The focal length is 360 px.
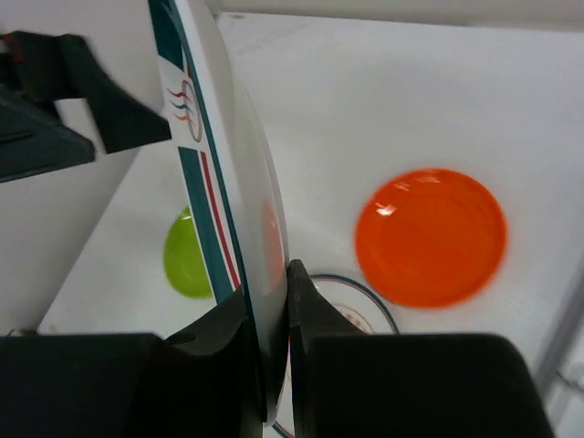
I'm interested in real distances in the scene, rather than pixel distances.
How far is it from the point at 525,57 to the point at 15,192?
75.5 centimetres

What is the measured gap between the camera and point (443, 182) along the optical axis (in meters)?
0.38

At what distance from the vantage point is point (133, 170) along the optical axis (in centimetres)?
66.6

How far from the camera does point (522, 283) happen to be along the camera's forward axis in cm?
33.1

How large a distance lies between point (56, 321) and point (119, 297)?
0.16m

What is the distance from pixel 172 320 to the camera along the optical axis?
510 mm

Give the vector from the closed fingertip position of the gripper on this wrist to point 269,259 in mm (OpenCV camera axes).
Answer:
(-2, -8, -47)

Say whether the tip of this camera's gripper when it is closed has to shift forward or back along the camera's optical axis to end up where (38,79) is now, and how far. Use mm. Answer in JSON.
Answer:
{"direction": "forward", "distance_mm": 124}

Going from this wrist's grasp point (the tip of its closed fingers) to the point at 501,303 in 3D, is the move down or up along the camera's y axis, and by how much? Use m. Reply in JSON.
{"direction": "down", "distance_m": 0.057}

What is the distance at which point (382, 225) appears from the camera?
0.40m

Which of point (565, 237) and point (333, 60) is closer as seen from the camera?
point (565, 237)

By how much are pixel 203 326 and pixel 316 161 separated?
16.33 inches

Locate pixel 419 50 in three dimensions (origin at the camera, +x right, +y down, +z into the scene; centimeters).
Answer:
(16.1, -22.0, 46.1)

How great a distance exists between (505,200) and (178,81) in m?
0.32

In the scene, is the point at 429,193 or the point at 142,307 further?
the point at 142,307

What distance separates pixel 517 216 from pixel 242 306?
0.35m

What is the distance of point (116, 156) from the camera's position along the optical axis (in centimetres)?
69.4

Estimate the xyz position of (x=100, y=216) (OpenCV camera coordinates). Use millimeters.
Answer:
(-385, -10, 714)

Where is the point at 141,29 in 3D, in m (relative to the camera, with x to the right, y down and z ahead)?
(-0.277, -0.350, 0.650)

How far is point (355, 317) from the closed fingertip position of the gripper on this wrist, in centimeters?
26.7

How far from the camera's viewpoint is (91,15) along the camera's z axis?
583 mm

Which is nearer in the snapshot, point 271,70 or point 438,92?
point 438,92

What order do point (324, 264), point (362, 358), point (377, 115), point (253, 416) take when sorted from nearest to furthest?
point (362, 358) < point (253, 416) < point (324, 264) < point (377, 115)

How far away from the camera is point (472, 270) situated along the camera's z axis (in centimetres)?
34.6

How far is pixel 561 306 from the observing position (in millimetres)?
313

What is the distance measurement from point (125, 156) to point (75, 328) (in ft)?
1.08

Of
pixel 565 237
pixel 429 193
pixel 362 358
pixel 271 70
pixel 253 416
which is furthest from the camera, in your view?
pixel 271 70
